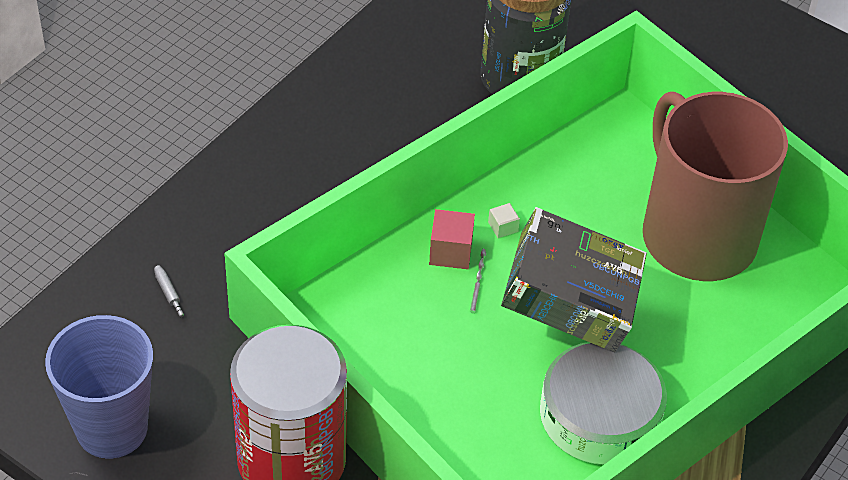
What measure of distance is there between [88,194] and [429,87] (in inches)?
47.70

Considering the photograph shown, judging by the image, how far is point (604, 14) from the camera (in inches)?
58.56

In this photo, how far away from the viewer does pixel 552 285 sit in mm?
1194

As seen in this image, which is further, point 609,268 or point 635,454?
point 609,268

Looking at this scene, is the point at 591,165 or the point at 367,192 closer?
the point at 367,192

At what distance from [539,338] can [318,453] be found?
0.214 metres

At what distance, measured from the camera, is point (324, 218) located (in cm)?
124.9

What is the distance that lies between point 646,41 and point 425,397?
351 millimetres

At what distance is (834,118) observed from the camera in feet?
4.659

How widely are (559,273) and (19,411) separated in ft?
1.266

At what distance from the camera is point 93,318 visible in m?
1.159

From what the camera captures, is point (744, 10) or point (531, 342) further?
point (744, 10)

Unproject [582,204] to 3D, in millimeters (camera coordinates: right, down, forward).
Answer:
(122, -27, 1347)

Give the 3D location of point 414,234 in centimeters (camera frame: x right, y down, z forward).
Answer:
(-0.7, -0.4, 132.1)

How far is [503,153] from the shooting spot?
4.474ft

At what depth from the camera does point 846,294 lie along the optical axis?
1.209 meters

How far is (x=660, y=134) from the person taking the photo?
1.334 meters

